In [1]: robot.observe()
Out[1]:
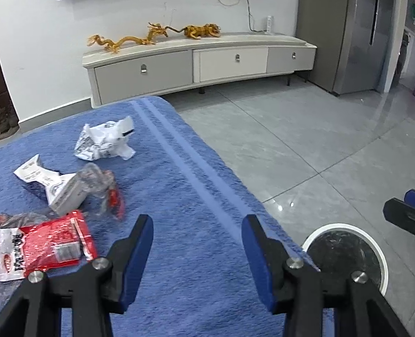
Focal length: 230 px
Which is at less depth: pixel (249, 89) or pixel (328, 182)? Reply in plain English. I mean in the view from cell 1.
From the camera's viewpoint, the closer of pixel (249, 89) and pixel (328, 182) is pixel (328, 182).
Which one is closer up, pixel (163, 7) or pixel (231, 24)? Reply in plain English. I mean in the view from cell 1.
Of pixel (163, 7) and pixel (231, 24), the camera is closer to pixel (163, 7).
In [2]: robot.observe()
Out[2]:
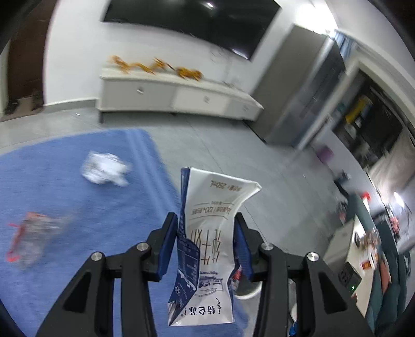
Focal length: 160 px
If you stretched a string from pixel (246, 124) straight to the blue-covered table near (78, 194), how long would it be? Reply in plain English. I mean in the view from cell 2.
Pixel (246, 124) and the blue-covered table near (78, 194) are 7.2 feet apart.
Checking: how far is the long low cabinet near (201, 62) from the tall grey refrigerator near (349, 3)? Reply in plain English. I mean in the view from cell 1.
Measured in 3D, the distance from the long low cabinet near (201, 62) to the tall grey refrigerator near (349, 3) is 4.3 feet.
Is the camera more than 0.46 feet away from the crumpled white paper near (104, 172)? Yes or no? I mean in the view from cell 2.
Yes.
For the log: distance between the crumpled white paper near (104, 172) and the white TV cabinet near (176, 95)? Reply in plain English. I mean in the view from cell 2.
In the real scene, the crumpled white paper near (104, 172) and the white TV cabinet near (176, 95) are separated by 3.8 feet, point to point.
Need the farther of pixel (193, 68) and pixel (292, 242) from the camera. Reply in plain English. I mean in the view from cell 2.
Looking at pixel (193, 68) and pixel (292, 242), the one further back is pixel (193, 68).
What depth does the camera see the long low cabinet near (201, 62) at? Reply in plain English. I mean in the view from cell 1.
The camera sees the long low cabinet near (201, 62) at a depth of 4.3 feet.
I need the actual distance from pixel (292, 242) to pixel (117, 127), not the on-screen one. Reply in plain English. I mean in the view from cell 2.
A straight line from pixel (292, 242) to pixel (117, 127) would be 5.5 feet long.
